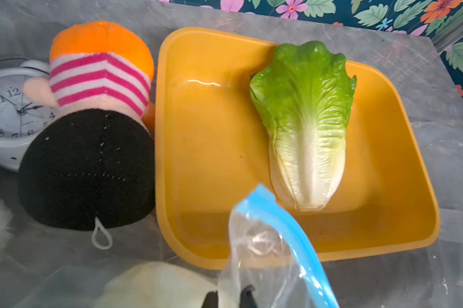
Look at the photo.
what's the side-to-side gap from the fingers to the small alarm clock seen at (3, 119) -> 0.20 meters left
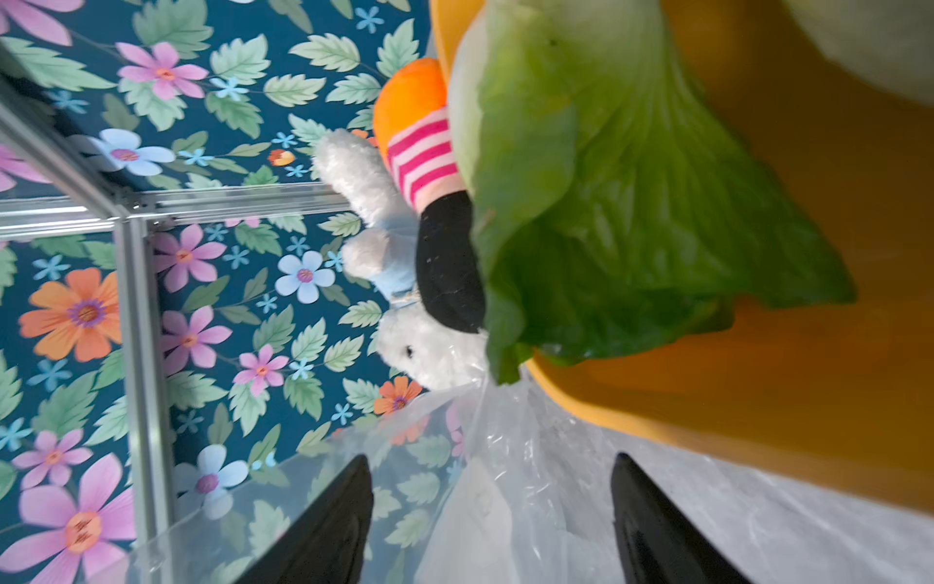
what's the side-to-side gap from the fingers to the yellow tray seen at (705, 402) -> 0.07 meters right
